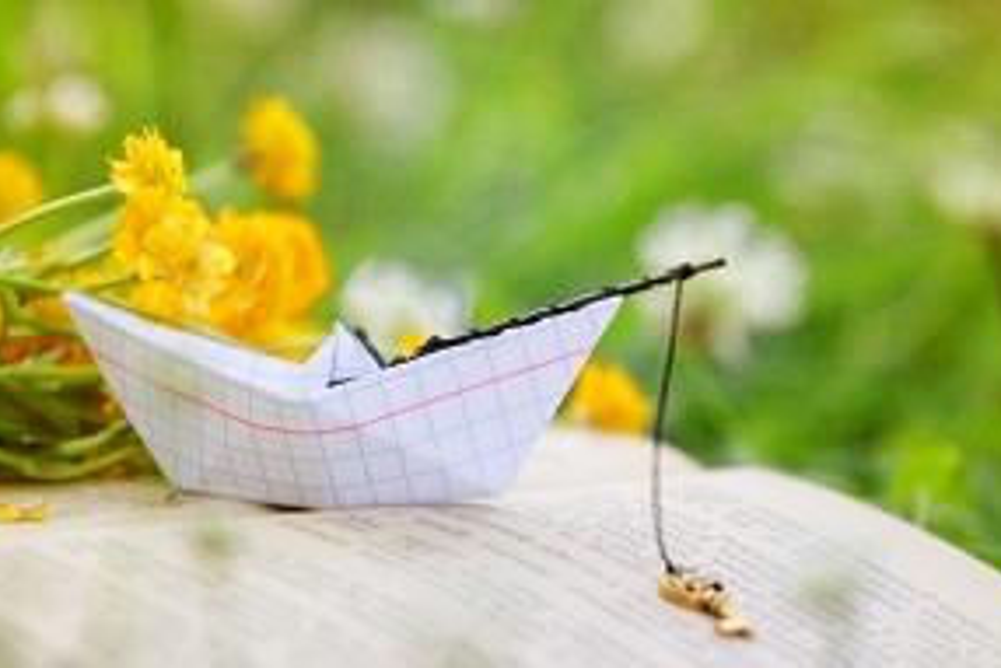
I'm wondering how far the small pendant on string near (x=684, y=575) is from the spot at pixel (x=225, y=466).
82 mm.

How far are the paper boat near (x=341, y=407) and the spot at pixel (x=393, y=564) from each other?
35 mm.

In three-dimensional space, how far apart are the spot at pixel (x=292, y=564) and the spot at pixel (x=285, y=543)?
9 mm.

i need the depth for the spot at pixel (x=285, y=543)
544 mm.

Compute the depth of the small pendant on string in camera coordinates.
558 mm.

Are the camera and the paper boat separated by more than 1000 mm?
No.

